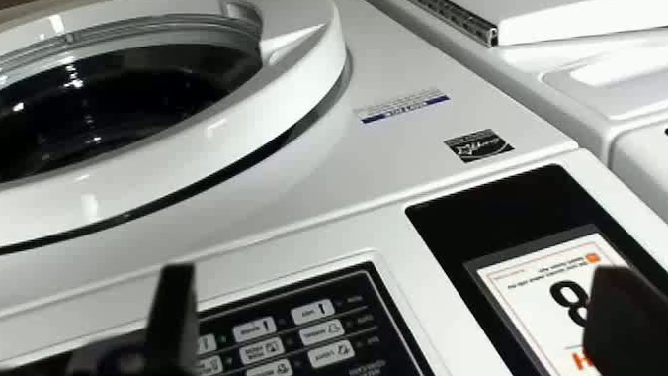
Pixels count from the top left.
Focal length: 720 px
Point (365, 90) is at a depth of 66.3 cm.
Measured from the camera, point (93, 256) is 48.7 cm away.
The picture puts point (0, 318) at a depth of 43.9 cm.
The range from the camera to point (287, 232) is 49.0 cm.
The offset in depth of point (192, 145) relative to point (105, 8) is -31.6 cm.
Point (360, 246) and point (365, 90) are 23.1 cm apart.
